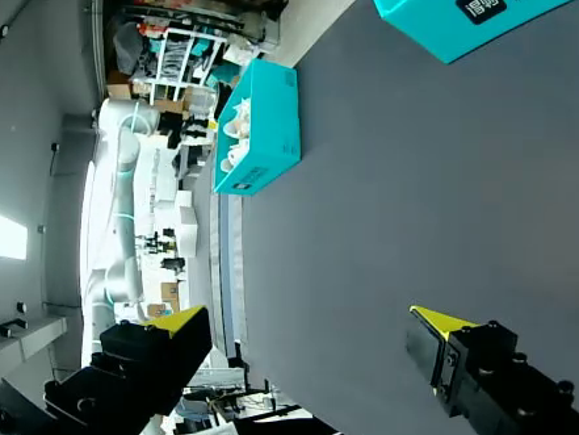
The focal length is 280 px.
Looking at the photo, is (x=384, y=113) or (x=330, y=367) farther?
(x=330, y=367)

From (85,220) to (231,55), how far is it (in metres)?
3.649

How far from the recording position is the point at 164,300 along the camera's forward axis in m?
4.153

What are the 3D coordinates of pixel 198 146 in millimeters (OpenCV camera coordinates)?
(-1236, -947, 3509)

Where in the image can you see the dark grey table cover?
(502, 178)

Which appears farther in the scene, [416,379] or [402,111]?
[402,111]

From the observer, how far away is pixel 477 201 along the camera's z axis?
286mm

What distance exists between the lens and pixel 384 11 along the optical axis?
243 millimetres

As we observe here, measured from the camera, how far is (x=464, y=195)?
0.303m

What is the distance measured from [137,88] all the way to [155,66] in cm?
102.0

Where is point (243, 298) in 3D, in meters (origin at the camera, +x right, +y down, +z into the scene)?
(-0.183, 0.319, 1.043)

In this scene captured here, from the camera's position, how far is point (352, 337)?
0.481 metres

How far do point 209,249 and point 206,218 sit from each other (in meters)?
0.227

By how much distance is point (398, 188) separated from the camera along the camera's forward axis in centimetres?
40.6

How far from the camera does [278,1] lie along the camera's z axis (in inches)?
112.29

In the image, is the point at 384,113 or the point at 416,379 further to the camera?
the point at 384,113

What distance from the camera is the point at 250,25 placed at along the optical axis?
2.769 m

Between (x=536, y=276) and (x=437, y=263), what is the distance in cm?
14.5
